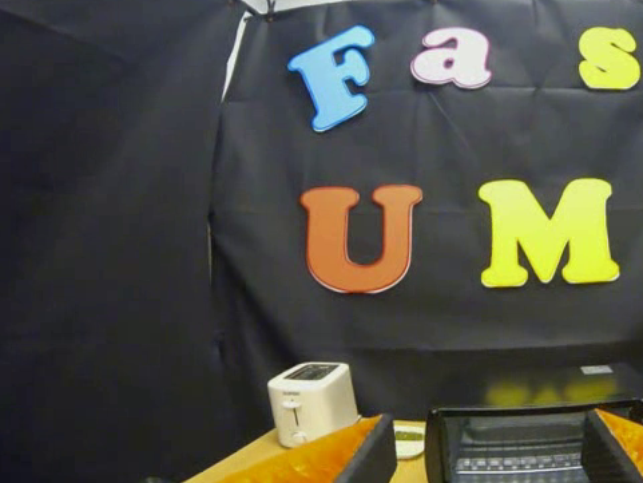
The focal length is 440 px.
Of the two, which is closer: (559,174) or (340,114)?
(559,174)

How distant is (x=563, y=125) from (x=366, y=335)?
74.7 centimetres

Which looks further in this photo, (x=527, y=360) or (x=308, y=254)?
(x=308, y=254)

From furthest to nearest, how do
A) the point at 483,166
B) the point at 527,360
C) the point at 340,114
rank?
1. the point at 340,114
2. the point at 483,166
3. the point at 527,360

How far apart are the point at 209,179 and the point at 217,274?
272 millimetres

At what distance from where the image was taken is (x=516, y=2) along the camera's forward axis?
974 mm

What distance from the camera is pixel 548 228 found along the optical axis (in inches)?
33.79

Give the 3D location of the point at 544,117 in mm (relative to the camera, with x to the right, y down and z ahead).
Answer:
(522, -354, 892)

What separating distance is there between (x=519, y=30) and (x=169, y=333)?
126.3 centimetres

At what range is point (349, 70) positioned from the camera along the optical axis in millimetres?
1096

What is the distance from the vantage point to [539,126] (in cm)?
89.4

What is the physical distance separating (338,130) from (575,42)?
70.8 cm

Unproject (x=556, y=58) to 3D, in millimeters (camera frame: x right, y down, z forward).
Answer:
(577, -569, 907)

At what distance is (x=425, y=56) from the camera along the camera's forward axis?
1.03 m

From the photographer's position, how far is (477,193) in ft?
3.04

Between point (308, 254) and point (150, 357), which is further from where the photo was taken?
point (308, 254)

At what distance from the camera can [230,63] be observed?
46.66 inches

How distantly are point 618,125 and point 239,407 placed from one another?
1280 mm

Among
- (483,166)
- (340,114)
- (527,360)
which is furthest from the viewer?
(340,114)

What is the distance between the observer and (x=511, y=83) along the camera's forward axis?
0.94 meters

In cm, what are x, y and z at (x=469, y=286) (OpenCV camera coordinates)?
(32.7, 11.7, 90.2)

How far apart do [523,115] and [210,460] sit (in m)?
1.27

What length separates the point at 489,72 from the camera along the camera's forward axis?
96.4cm
